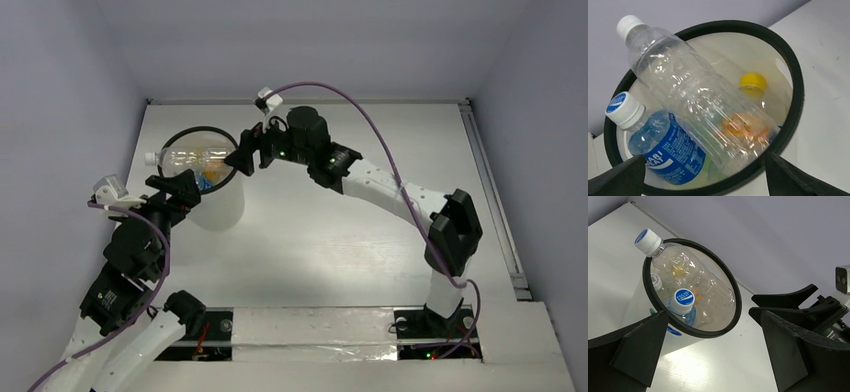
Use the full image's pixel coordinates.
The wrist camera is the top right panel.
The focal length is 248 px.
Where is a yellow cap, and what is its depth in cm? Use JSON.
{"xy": [752, 82], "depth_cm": 29.5}
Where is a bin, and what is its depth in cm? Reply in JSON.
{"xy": [795, 111], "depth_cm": 18.6}
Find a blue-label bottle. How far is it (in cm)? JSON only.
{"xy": [668, 152], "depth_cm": 23.9}
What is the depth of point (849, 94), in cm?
43.7
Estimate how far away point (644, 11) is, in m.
0.463
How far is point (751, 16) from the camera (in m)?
0.566
